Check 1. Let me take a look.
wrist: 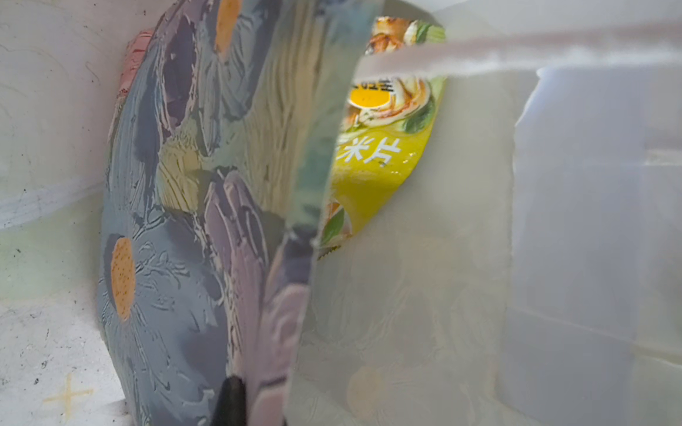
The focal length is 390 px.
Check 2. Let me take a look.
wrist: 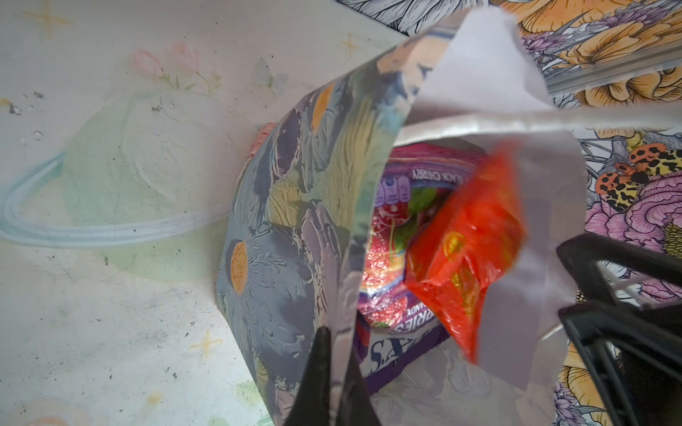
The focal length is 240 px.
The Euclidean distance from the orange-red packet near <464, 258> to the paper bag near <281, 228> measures 11.1 centimeters.
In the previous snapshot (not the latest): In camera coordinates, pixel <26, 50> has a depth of 22.0 centimeters.
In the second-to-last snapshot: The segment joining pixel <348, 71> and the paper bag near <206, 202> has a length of 5.8 centimeters.
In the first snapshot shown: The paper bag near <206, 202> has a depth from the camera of 10.1 centimeters.
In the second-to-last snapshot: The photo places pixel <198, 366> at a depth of 11.0 centimeters.
